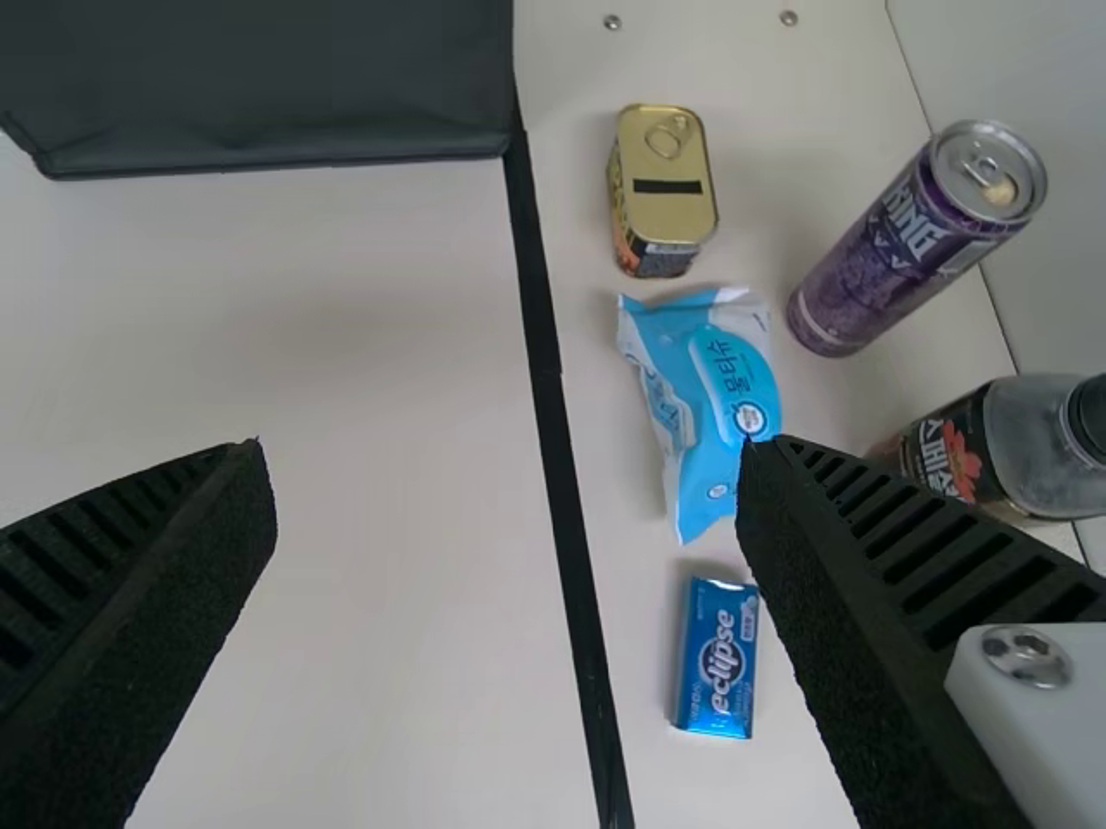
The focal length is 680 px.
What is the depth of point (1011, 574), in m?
0.074
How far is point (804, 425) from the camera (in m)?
0.416
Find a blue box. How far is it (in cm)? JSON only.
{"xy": [718, 657], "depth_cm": 35.2}
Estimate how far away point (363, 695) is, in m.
0.347
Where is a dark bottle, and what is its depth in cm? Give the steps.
Pixel: (985, 449)
Opposite edges: (991, 382), (991, 503)
Span in pixels = 503 - 382 = 121 px
Real span: about 5.5 cm
Depth = focal length * real span / span in pixels = 680 * 5.5 / 121 = 30.9 cm
